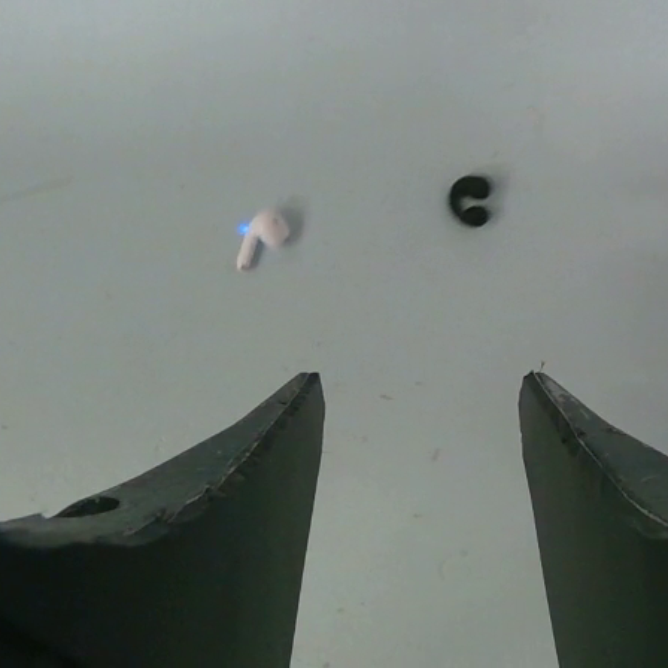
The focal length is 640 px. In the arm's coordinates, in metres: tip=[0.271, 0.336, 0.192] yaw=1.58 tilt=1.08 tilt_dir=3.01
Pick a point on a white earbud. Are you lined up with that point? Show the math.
White earbud: pixel (267, 231)
Going straight down, the gripper lands at: (335, 409)
Offset right in the picture ≈ -0.036 m
Offset up in the picture ≈ 0.084 m
Picture right, in the arm's axes = (cos(yaw), sin(yaw)) = (cos(1.58), sin(1.58)) = (-0.009, 1.000)
Picture up, in the arm's axes = (-sin(yaw), cos(yaw)) = (-1.000, -0.009)
Move = offset right · picture right + offset up · picture up = -0.036 · (-0.009, 1.000) + 0.084 · (-1.000, -0.009) = (-0.084, -0.037) m
New position = tip + move = (0.271, 0.336) + (-0.084, -0.037) = (0.187, 0.299) m
Distance to move = √((-0.084)² + (-0.037)²) = 0.092 m
Lined up (within 0.02 m)? 0.092 ≥ 0.02, so no
